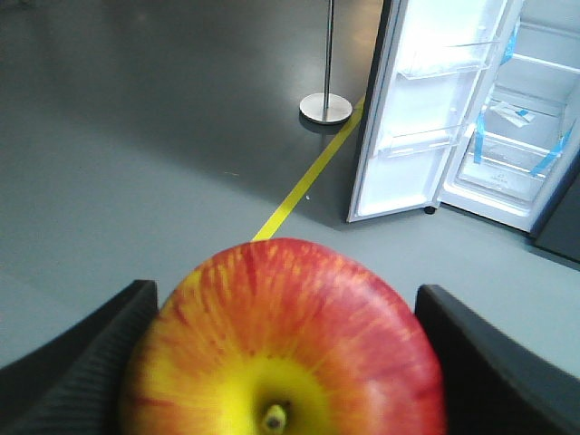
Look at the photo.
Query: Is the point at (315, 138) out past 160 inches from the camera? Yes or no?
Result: No.
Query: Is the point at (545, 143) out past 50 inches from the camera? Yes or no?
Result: Yes.
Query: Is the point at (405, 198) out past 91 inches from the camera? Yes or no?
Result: No.
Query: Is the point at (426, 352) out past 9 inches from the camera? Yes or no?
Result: No.
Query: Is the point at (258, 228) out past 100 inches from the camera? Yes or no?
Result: No.
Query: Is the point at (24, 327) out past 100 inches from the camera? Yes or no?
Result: No.
